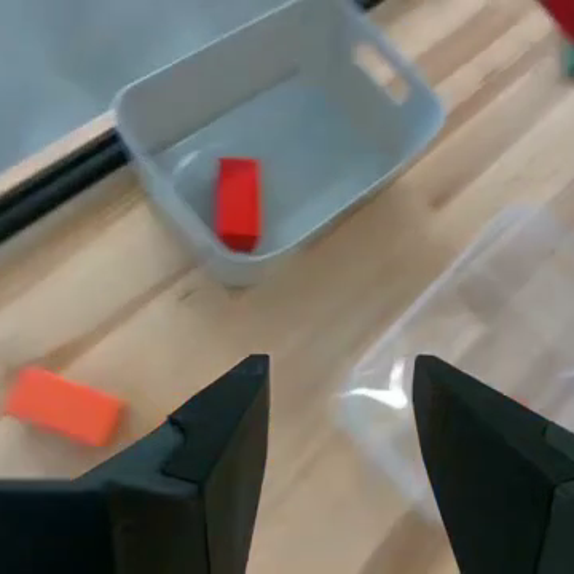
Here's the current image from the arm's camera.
<question>To bring the red block @ (238, 193) to the orange block @ (61, 405), is the motion to the right or to the left in the image?</question>
<answer>left</answer>
<question>Should the orange block @ (61, 405) go down or up in the frame in order to reach the red block @ (238, 193)?</question>
<answer>up</answer>
